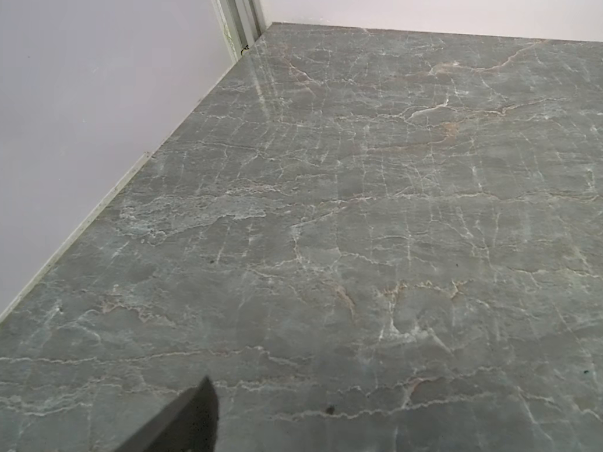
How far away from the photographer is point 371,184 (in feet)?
0.875

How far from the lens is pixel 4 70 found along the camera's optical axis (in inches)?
11.33

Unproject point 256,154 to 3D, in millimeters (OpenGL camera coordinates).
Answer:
(-31, 52, -311)

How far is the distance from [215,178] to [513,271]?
0.688 ft

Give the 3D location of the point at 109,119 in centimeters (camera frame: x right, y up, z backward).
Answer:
(-14.6, 8.1, -35.4)

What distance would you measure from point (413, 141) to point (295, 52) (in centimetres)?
18.2

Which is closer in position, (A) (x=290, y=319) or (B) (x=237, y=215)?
(A) (x=290, y=319)

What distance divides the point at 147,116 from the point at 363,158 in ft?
0.682

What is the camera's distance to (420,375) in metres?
0.184

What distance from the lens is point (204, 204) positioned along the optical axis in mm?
288

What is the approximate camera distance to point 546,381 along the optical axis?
166mm

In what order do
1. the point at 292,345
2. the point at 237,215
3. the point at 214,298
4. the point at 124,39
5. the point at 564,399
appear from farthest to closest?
1. the point at 124,39
2. the point at 237,215
3. the point at 214,298
4. the point at 292,345
5. the point at 564,399

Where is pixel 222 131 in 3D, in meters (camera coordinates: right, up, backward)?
(-0.060, 0.073, -0.338)

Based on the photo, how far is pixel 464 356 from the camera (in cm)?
18.3

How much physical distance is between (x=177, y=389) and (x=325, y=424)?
2.88 inches

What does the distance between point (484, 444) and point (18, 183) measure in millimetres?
308

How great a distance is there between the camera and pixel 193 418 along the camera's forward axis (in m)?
0.099

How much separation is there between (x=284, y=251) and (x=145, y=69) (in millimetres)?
227

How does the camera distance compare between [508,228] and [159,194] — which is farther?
[159,194]

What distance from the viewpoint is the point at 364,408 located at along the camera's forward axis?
18.3cm

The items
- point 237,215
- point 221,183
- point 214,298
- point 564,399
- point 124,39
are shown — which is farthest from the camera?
point 124,39

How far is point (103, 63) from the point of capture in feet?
1.120

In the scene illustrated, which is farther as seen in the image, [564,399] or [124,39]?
[124,39]
